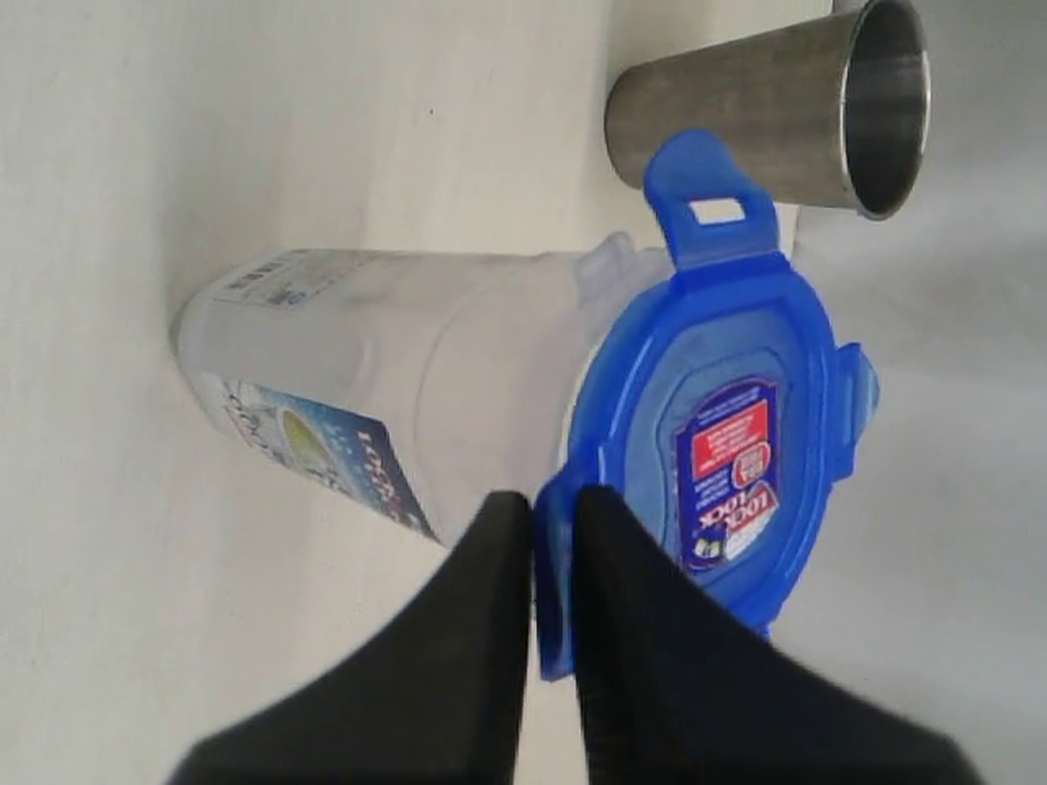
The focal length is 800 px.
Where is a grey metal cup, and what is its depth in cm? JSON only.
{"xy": [820, 105], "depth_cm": 31.6}
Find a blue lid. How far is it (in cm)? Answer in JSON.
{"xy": [722, 409], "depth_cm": 16.0}
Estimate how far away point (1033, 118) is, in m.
0.47
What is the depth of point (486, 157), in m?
0.35
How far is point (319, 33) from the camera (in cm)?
28.8
